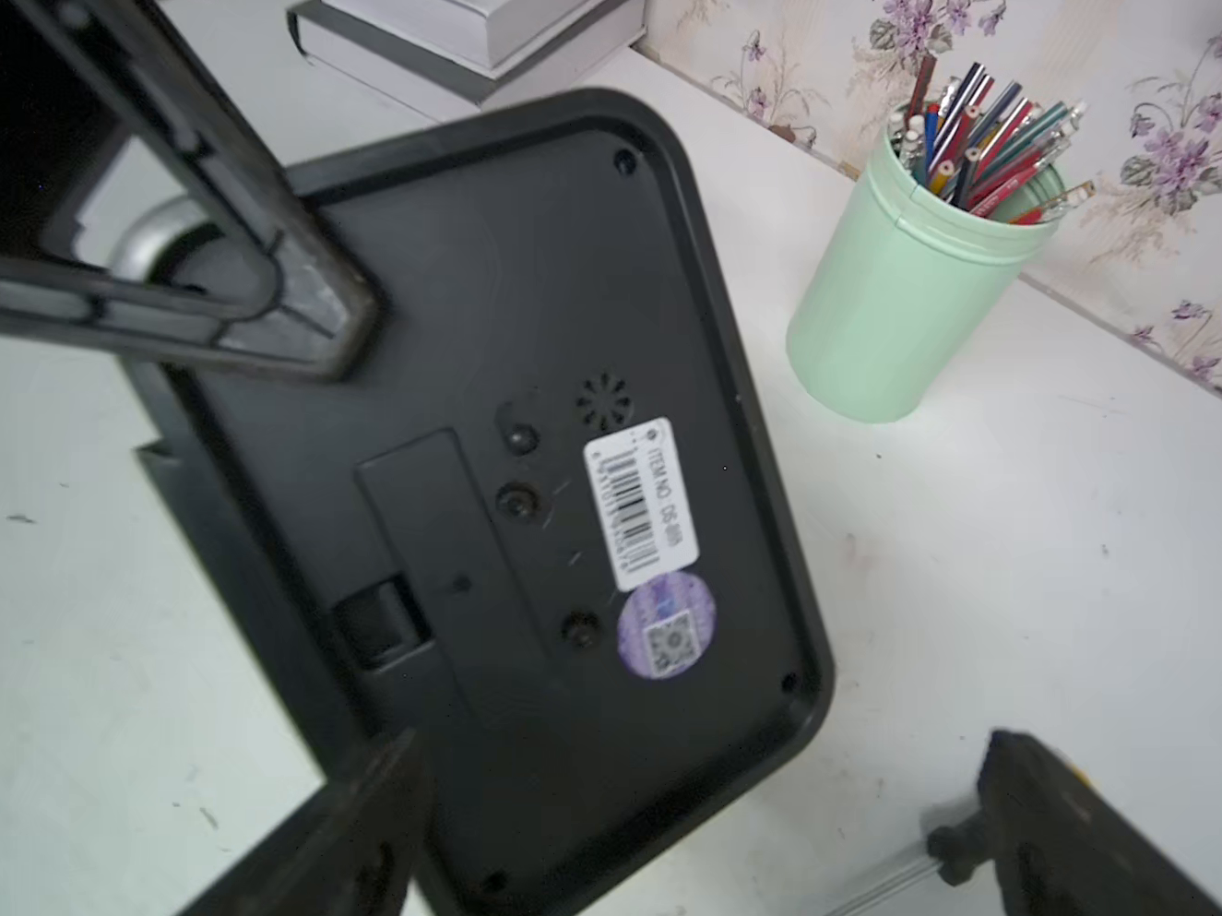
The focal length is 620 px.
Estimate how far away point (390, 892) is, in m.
0.09
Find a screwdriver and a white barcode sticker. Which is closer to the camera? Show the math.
Screwdriver: at (956, 843), depth: about 27.8 cm
White barcode sticker: at (630, 458), depth: about 12.6 cm
Depths: 12.6 < 27.8
Answer: white barcode sticker
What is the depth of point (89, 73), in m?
0.08
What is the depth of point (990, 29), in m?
0.50
